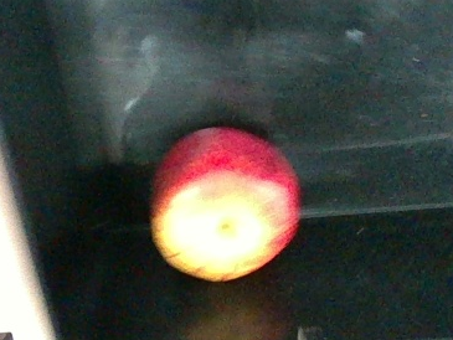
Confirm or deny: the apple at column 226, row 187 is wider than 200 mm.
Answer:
Nope.
